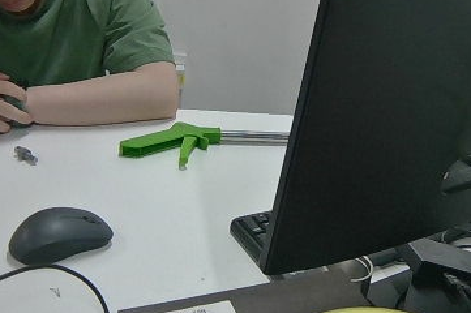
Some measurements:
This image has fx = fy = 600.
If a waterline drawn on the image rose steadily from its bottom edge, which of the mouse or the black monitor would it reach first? The mouse
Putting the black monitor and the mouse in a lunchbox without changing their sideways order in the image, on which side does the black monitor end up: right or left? Right
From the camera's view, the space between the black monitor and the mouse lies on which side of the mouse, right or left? Right
